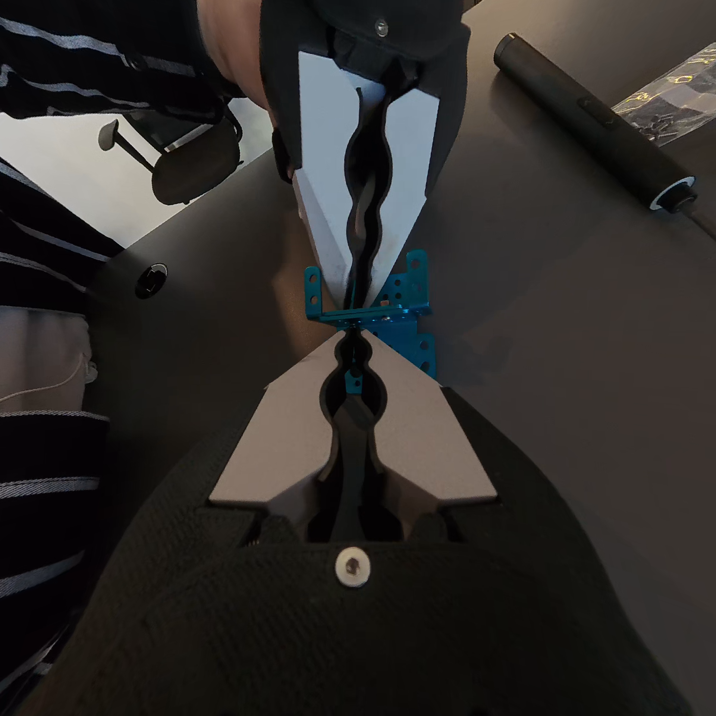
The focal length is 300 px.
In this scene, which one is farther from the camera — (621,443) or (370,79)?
(370,79)

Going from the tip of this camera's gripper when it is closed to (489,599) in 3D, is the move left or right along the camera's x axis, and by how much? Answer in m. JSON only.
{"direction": "right", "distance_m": 0.022}

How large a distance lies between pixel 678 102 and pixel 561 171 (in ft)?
0.20

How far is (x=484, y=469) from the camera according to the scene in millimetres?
71

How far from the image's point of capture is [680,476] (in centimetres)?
10.6

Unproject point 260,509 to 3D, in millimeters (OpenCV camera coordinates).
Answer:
(-20, 32, 63)

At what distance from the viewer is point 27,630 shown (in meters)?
0.13

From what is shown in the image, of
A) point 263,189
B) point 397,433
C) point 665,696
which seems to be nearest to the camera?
point 665,696

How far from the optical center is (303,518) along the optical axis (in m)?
0.07

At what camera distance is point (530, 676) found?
0.130ft

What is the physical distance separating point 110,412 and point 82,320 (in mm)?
89

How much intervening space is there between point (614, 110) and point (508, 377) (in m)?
0.16

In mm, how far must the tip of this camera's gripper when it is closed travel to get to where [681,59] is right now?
231

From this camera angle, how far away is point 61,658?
0.04m

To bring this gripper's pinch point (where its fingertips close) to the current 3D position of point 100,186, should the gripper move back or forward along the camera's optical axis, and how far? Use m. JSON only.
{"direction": "forward", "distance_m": 1.655}

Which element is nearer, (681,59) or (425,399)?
(425,399)

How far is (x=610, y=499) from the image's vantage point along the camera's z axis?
0.360 ft

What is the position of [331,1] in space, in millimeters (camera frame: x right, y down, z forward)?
(-10, -133, 112)

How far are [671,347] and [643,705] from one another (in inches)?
5.08

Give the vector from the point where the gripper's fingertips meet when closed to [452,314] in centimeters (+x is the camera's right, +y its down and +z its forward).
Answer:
(5.0, -0.9, 0.2)

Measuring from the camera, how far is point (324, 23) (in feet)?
0.38

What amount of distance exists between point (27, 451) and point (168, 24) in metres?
0.25

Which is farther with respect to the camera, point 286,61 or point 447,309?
point 447,309

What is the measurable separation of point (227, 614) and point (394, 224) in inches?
5.66

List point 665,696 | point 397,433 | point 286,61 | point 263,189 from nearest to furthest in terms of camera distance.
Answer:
point 665,696 < point 397,433 < point 286,61 < point 263,189

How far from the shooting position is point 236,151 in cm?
156.0

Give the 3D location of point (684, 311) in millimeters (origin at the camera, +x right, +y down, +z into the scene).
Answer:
(133, -19, 122)
